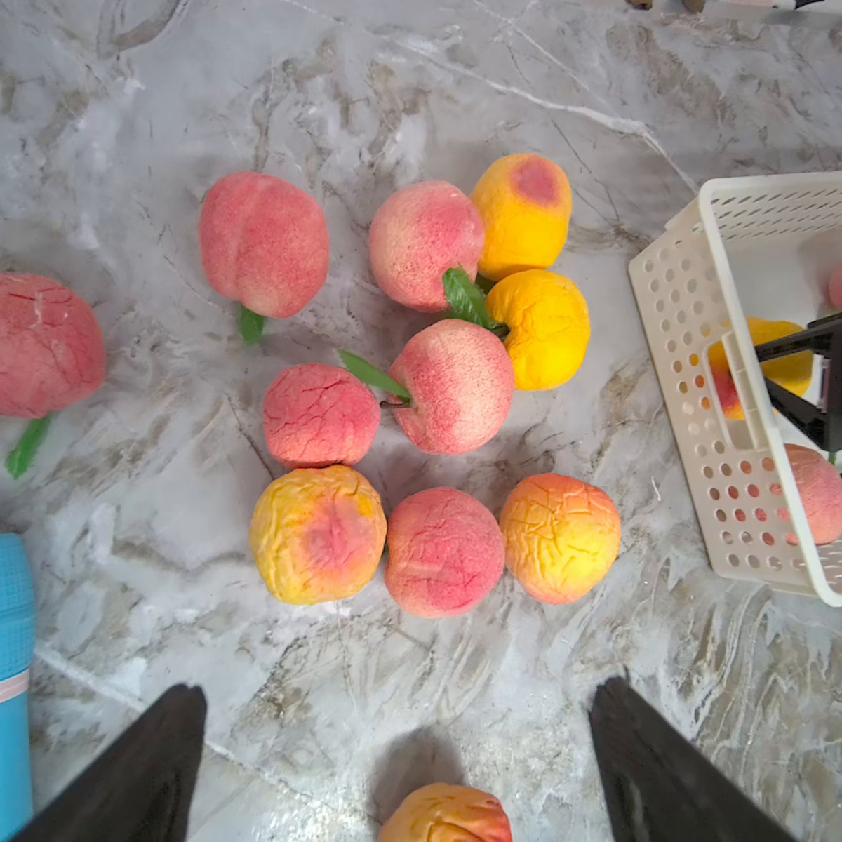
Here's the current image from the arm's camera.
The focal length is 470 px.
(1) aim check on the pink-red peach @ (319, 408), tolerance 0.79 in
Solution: No
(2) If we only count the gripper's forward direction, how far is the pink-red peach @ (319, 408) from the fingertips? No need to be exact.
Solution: The approach-axis offset between the TCP and the pink-red peach @ (319, 408) is 6 in.
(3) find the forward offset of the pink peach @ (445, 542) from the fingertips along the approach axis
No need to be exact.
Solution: The gripper's remaining advance to be level with the pink peach @ (445, 542) is 5 in.
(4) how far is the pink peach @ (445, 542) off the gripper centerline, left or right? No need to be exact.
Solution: The side-to-side move that centers the gripper on the pink peach @ (445, 542) is 1 in right.
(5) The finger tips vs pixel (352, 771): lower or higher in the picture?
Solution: The finger tips are higher in the picture.
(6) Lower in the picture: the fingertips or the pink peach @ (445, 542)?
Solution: The fingertips are lower in the picture.
